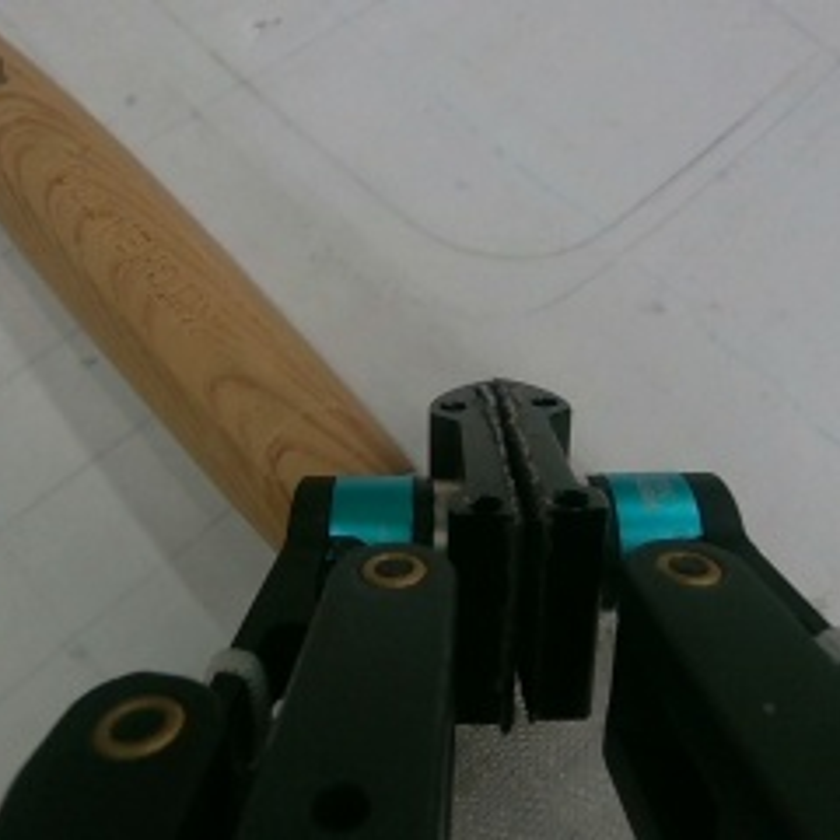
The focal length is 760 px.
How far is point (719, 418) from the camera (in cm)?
12.4
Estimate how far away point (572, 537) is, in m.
0.074
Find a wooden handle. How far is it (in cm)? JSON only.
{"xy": [267, 418], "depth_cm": 9.6}
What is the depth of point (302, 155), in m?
0.137
